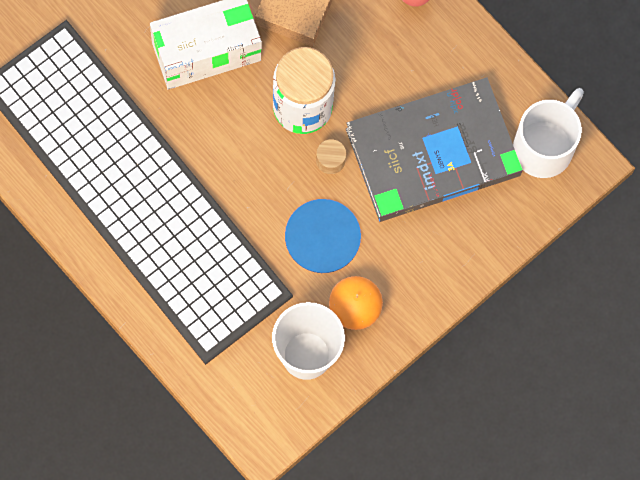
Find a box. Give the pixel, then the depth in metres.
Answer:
(205, 42), 2.961 metres

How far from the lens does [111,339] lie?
3.557 m

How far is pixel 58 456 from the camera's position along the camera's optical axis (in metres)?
3.513

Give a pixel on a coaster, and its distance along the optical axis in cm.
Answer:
[322,236], 297.5 cm

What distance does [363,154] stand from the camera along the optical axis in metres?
2.981

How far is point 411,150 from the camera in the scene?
9.790 feet

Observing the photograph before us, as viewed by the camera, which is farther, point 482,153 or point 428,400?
point 428,400

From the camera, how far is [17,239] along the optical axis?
3.591 metres

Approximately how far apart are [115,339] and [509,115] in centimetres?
79.5

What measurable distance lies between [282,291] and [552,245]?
763 mm

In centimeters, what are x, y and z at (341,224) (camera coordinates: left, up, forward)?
(-2.5, 1.8, 297.9)

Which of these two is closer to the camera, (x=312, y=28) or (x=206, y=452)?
(x=312, y=28)

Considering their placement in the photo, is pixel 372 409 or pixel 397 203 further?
pixel 372 409

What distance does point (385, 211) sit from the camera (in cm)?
296.4

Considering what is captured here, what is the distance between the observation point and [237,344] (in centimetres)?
294.3

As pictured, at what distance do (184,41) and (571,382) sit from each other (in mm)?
898

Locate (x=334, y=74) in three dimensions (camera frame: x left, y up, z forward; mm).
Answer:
(-17, 191, 2921)

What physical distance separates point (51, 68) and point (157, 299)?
0.310 m

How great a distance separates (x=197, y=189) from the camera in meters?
2.975
